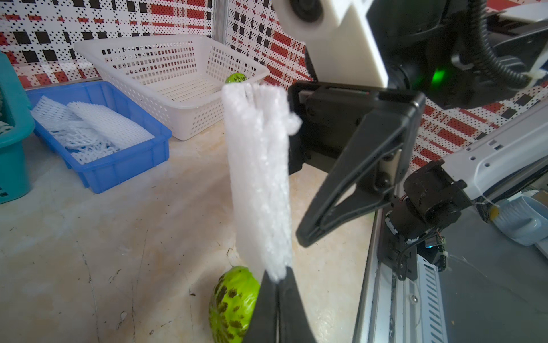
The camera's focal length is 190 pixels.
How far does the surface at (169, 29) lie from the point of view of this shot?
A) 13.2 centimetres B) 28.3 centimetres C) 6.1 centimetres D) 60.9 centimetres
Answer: D
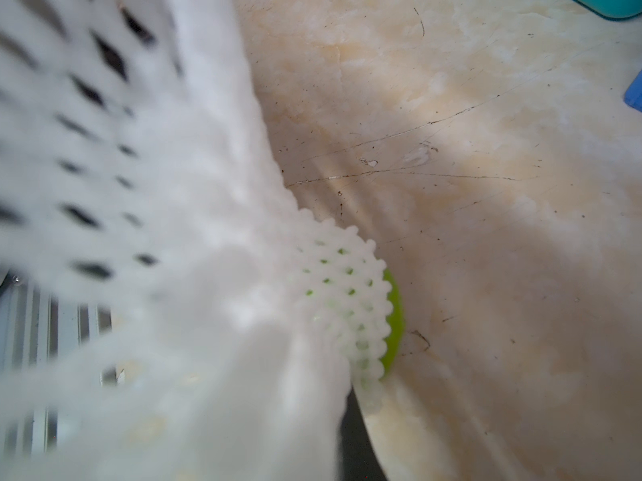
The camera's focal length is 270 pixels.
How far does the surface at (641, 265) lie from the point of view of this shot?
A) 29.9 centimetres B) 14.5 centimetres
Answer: B
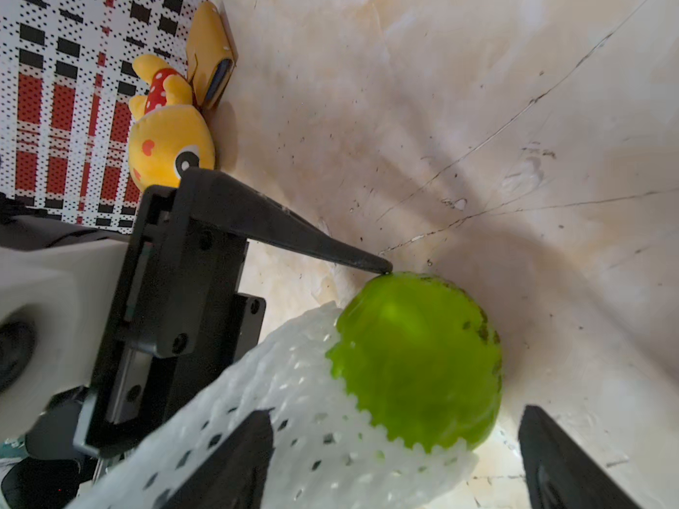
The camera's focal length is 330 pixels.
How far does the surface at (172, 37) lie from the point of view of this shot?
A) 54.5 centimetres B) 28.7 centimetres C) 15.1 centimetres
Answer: A
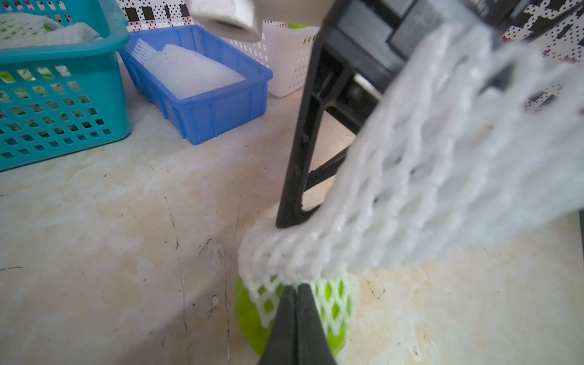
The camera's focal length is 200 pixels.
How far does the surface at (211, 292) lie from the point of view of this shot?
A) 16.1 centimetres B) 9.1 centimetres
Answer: A
